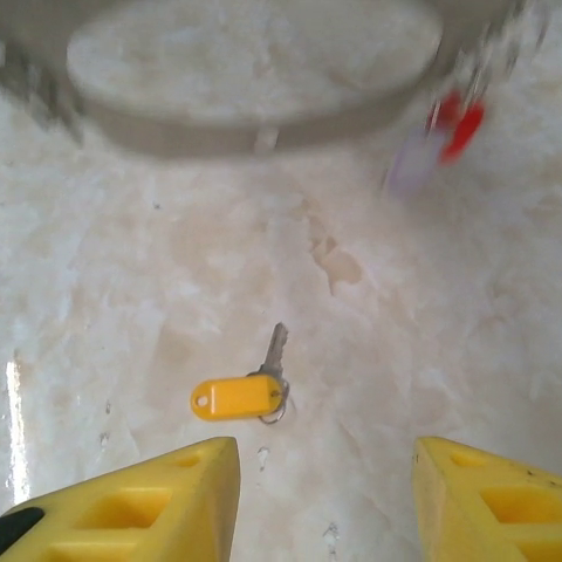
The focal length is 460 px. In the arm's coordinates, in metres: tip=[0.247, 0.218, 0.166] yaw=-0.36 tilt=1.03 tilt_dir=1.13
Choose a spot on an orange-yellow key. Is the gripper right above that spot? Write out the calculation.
Orange-yellow key: pixel (255, 395)
Where the gripper would land: (285, 530)
Gap right in the image ≈ -0.019 m
Gap up in the image ≈ 0.064 m
Image right, in the arm's axes = (cos(yaw), sin(yaw)) = (cos(-0.36), sin(-0.36)) = (0.936, -0.352)
Image up, in the arm's axes = (-sin(yaw), cos(yaw)) = (0.352, 0.936)
Move = gap right * image right + gap up * image up = -0.019 * (0.936, -0.352) + 0.064 * (0.352, 0.936) = (0.005, 0.067) m
New position = tip + move = (0.247, 0.218) + (0.005, 0.067) = (0.252, 0.285) m
Distance to move = sqrt(0.005^2 + 0.067^2) = 0.067 m
Lined up (within 0.02 m)? 0.067 >= 0.02, so no
